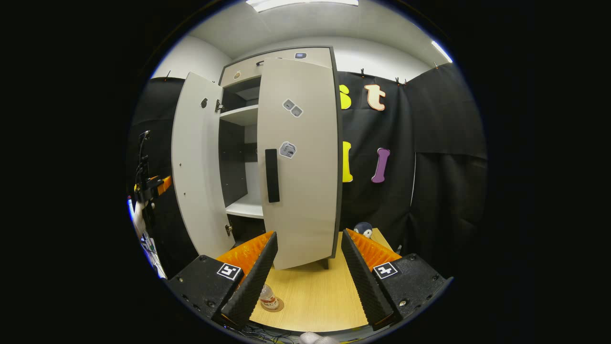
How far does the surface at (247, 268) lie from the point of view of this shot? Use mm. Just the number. 78
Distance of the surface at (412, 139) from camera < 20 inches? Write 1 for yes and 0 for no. 0
